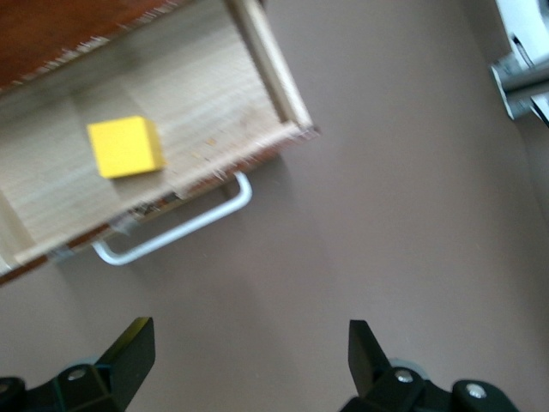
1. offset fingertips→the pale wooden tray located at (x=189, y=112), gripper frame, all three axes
7.9 centimetres left, 13.8 centimetres up and 20.2 centimetres forward to reach the pale wooden tray located at (x=189, y=112).
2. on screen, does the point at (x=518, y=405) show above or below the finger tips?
In the image, the point at (x=518, y=405) is below the finger tips.
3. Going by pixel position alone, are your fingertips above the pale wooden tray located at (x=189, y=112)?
No.
